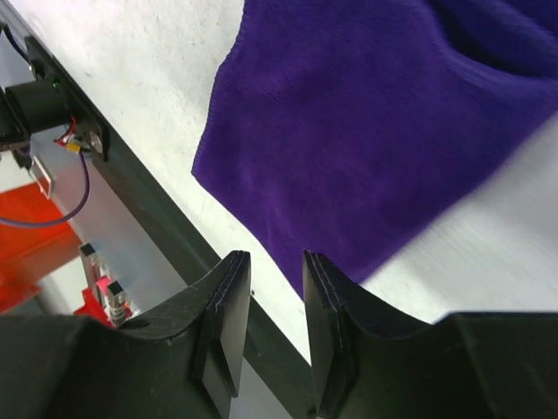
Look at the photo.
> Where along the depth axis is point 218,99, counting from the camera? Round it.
24 centimetres
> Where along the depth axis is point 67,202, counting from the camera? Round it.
81 centimetres
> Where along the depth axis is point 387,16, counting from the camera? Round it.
15 centimetres
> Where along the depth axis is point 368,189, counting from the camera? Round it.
20 centimetres
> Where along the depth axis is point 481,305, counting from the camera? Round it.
18 centimetres
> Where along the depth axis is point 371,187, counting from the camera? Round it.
19 centimetres
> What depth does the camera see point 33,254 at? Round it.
113 centimetres
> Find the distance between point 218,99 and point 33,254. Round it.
119 centimetres
